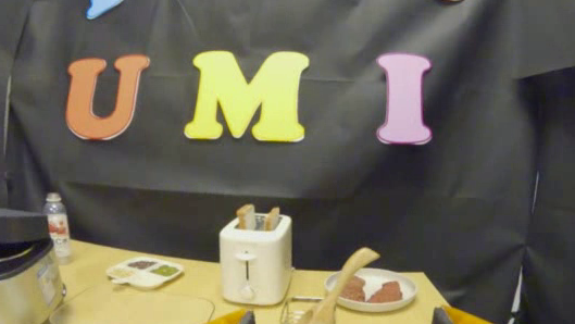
i need the depth for the wooden spoon at <337, 282>
I need it in mm. Roughly is fine. 460 mm
Need depth of the point at <549, 113> from the camera. I need it in mm. Roughly is fine. 841 mm
Tell me the distance from the viewpoint to the point at <515, 45>. I need it in mm. Roughly is fine. 912 mm
Say which is nearer to the lens: the point at <239, 83> or the point at <125, 264>. The point at <125, 264>
Compute the depth of the point at <117, 66> in camera coordinates. I need it in mm. Roughly is fine. 997 mm
What is the distance between the camera and the point at <213, 110>? I need it in mm. Roughly is fine. 1010 mm
Quick sanity check: the point at <380, 127> more than 2000 mm out from the camera? Answer yes or no. No
How long would a straight line from the wooden spoon at <337, 282> to the point at <380, 127> be? I need it in mm. Roughly is fine. 615 mm
